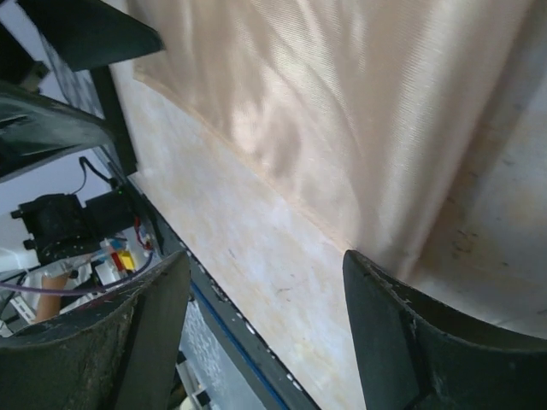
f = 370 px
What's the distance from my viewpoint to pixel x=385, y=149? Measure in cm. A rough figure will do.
About 12 centimeters.
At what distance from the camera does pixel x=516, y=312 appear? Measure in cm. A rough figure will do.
It's roughly 10 centimeters from the lens.
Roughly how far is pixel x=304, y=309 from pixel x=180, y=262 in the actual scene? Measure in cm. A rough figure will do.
roughly 12 centimeters
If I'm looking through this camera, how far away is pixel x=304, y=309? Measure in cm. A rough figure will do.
It's about 22 centimeters away.
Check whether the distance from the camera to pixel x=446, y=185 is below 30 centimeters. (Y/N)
Y
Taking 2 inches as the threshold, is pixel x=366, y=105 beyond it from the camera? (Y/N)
Y
